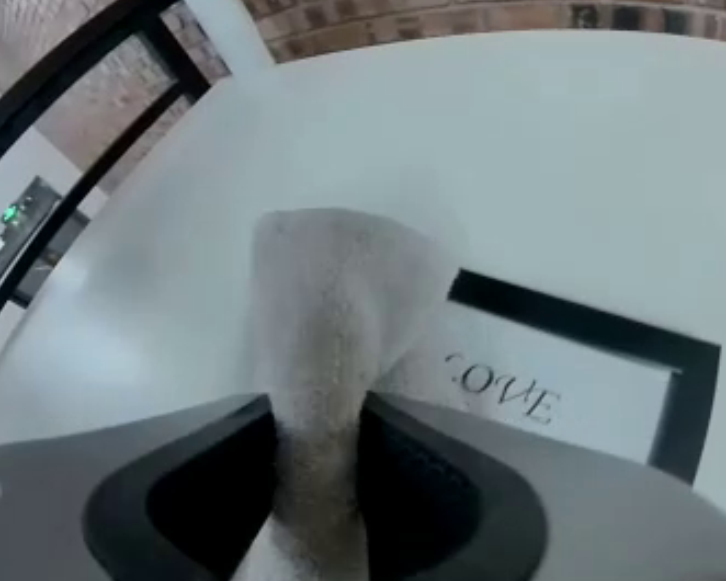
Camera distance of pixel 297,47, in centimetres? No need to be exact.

That's 64 cm.

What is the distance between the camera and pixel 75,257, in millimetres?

The camera is 320 mm from pixel 75,257.

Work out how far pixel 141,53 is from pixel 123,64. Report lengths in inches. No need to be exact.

Close to 8 in.

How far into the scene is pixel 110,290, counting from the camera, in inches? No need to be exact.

Looks like 10 in.

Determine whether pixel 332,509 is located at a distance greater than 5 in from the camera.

No.

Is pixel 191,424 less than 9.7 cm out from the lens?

Yes.

